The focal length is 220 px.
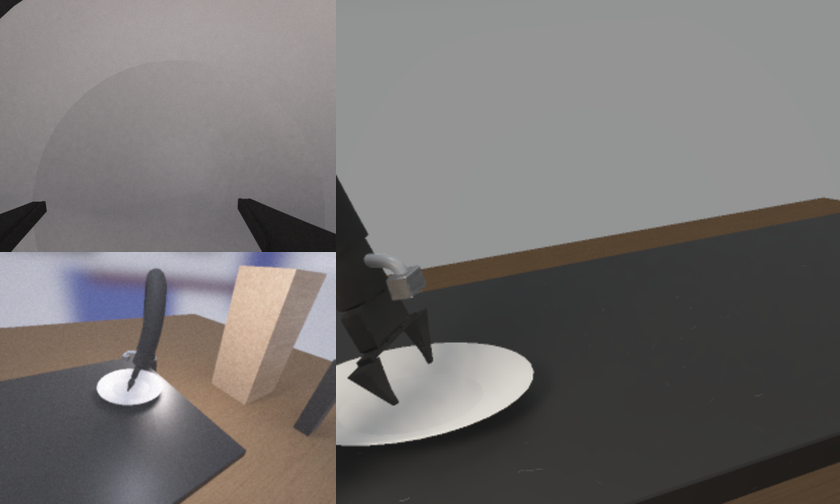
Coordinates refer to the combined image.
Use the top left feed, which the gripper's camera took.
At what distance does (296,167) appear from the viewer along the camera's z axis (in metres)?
0.112

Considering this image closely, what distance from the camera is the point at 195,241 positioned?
11.1cm

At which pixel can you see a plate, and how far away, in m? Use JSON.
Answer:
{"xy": [166, 120], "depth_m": 0.121}

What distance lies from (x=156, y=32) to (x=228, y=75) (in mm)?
47

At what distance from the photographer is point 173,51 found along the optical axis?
0.125m

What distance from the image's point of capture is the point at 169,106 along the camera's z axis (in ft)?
0.401

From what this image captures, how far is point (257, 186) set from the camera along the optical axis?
0.369ft

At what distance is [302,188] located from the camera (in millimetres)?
111

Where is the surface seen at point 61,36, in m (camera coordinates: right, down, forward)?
(-0.059, -0.049, 0.123)

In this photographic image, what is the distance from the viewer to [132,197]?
0.117 metres

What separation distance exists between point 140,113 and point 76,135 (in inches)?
1.49

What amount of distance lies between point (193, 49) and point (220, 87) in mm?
26

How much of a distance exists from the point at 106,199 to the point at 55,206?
2.8 cm

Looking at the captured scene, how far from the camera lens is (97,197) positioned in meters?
0.118

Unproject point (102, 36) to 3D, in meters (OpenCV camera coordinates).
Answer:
(-0.037, -0.050, 0.125)
